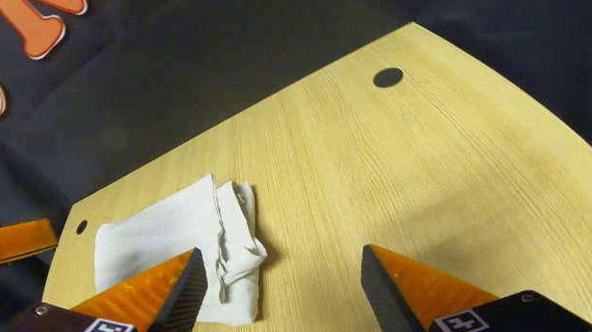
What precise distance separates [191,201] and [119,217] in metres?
0.260

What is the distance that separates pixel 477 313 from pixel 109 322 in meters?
0.121

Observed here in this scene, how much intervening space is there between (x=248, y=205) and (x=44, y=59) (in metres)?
0.494

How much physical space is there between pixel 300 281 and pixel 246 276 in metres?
0.066

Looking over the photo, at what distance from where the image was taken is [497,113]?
1.144 ft

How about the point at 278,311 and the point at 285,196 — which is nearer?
the point at 278,311

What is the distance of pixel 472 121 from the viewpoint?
365 mm

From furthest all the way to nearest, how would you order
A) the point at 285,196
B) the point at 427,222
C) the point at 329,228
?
the point at 285,196, the point at 329,228, the point at 427,222

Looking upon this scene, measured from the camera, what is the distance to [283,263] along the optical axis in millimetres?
373

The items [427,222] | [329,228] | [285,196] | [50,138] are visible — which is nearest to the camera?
[427,222]

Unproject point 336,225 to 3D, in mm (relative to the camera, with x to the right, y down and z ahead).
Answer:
(51, 85, 374)

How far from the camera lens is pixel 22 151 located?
23.01 inches

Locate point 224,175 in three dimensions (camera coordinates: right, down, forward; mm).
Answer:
(-127, 20, 542)

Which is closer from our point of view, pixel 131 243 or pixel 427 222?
pixel 427 222

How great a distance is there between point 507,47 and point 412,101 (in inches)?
16.05

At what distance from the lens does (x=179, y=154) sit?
0.672m

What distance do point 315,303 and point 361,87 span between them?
0.400m

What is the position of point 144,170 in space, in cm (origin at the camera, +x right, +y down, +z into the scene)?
(-37.6, 2.2, 70.7)

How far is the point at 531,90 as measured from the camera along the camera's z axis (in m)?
0.615

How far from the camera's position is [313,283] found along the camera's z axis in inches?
13.24

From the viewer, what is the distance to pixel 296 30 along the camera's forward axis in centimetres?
51.9

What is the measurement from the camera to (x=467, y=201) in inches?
12.11
